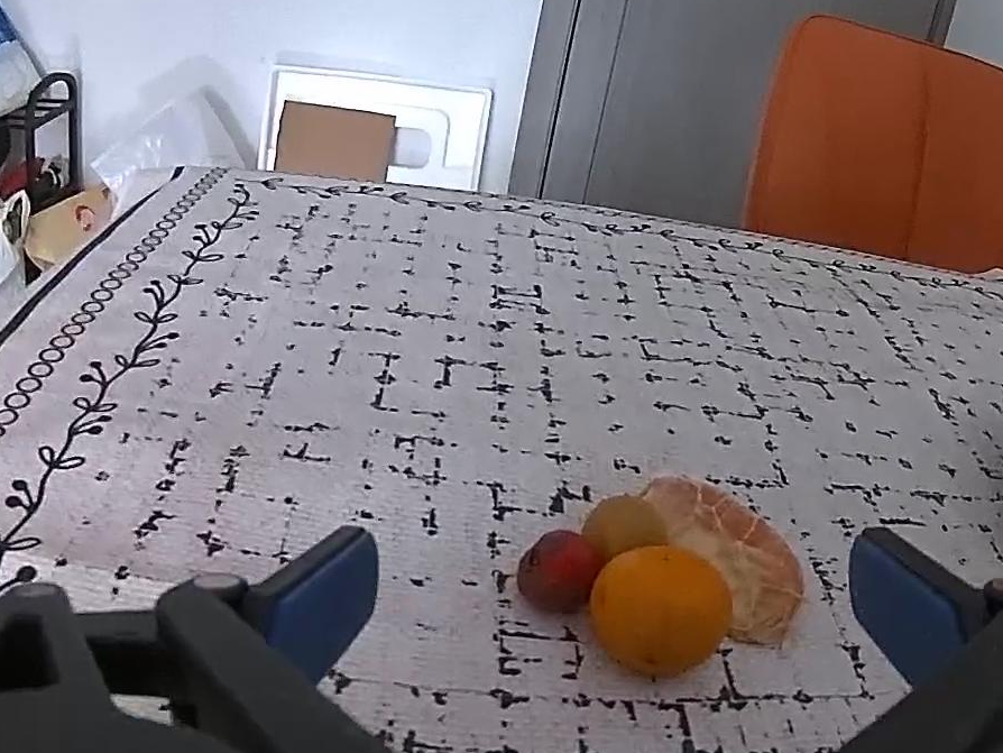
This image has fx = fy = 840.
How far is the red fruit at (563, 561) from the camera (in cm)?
24.3
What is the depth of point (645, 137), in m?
1.735
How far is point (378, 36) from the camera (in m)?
1.572
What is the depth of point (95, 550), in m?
0.206
